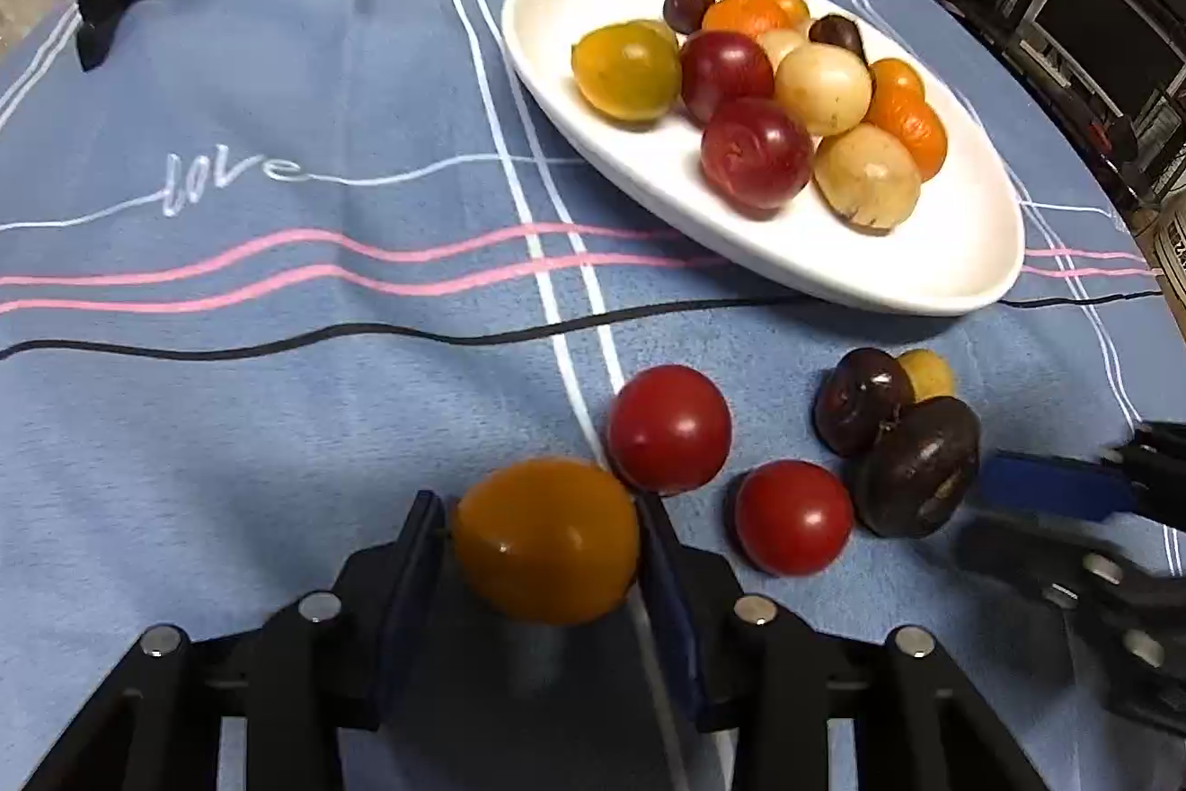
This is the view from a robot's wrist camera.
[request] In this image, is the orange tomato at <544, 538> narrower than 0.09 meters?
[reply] yes
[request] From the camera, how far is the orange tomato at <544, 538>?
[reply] approx. 100 millimeters
